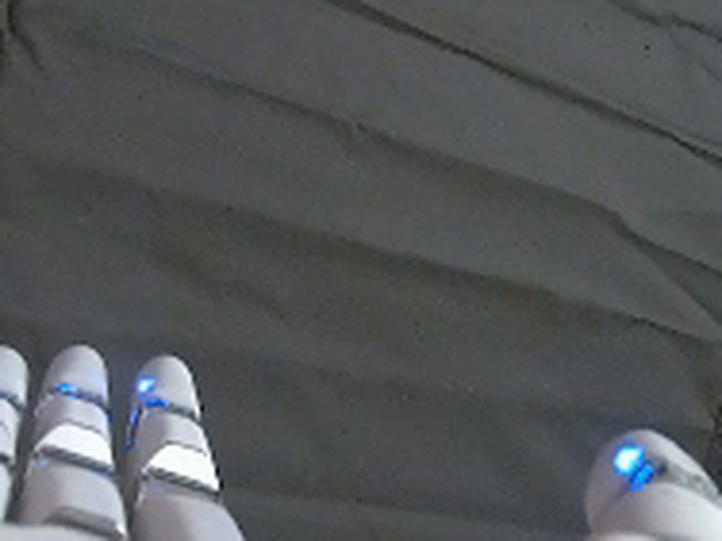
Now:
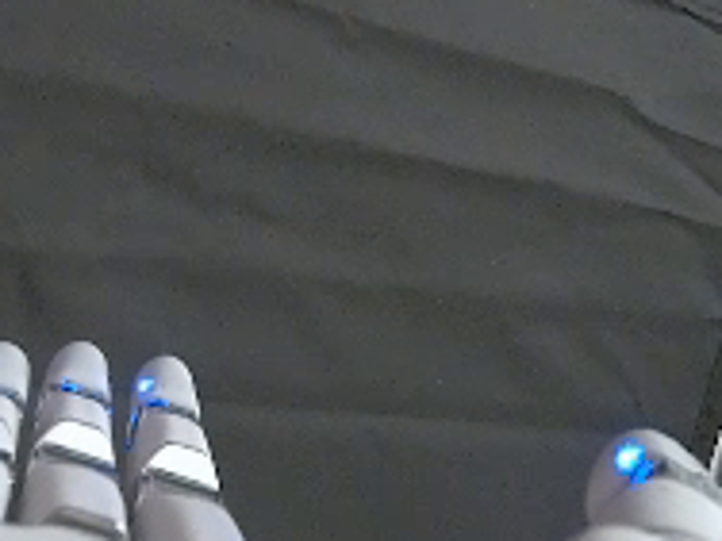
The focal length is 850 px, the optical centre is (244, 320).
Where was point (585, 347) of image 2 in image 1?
[575, 449]
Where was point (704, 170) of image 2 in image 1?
[689, 285]
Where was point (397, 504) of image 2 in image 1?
out of view
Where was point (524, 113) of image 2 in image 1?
[518, 221]
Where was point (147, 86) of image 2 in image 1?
[164, 177]
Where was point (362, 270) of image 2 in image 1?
[361, 362]
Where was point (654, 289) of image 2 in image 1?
[642, 396]
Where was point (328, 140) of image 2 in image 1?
[332, 236]
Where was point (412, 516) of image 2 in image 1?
out of view
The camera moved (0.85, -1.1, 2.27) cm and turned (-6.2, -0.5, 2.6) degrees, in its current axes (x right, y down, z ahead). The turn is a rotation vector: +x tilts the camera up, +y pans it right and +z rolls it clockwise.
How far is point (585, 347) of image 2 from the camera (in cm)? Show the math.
Match in image 1: (575, 449)
Lens distortion: small, but non-square pixels can throw off triangulation
Depth by eye: about 79.2 cm
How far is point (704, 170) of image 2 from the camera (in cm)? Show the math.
Match in image 1: (689, 285)
Lens distortion: small, but non-square pixels can throw off triangulation
Depth by eye: about 79.7 cm
